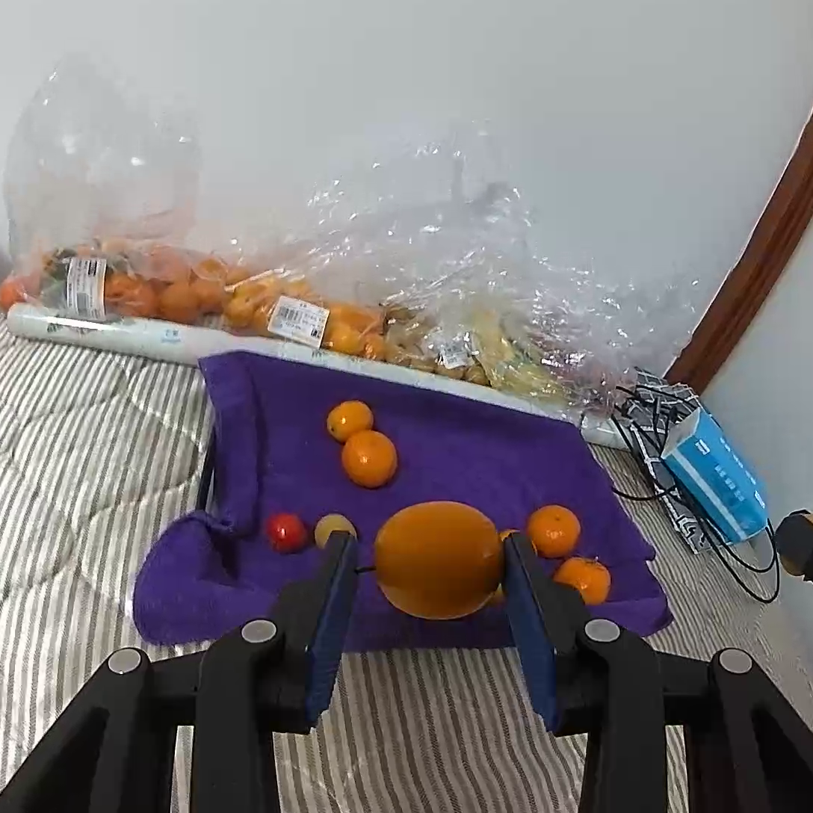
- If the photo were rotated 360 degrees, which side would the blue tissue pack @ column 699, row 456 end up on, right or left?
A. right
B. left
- A.
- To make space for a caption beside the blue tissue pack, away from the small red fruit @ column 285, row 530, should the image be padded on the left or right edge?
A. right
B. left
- A.
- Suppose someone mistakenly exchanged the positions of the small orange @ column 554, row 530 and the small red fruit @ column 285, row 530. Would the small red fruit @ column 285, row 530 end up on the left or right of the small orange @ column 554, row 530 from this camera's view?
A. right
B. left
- A.
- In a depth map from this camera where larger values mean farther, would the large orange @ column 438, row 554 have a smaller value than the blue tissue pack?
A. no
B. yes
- B.
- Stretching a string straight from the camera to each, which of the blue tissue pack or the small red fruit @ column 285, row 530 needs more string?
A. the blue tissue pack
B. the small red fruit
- A.
